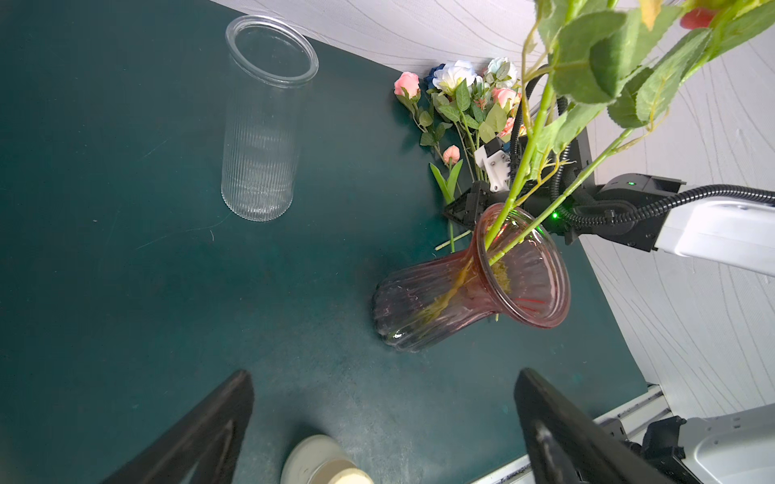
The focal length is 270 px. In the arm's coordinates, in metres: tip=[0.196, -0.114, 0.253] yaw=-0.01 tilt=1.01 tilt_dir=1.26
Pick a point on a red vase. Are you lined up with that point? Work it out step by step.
Red vase: at (432, 298)
Where the gripper would land, going straight down: (281, 387)
Offset right in the picture ≈ 0.114 m
Offset up in the picture ≈ 0.072 m
Picture right, in the arm's axes = (cos(yaw), sin(yaw)) = (cos(-0.01), sin(-0.01)) = (1.000, -0.010)
Picture up, in the arm's axes = (-sin(yaw), cos(yaw)) = (0.010, 1.000)
Move = offset right * picture right + offset up * picture up = 0.114 * (1.000, -0.010) + 0.072 * (0.010, 1.000) = (0.115, 0.071) m
Goal = tip + move = (0.196, -0.114) + (0.115, 0.071) = (0.311, -0.043) m
Length of the move = sqrt(0.115^2 + 0.071^2) = 0.135 m
Lined up (within 0.02 m)? 0.135 >= 0.02, so no
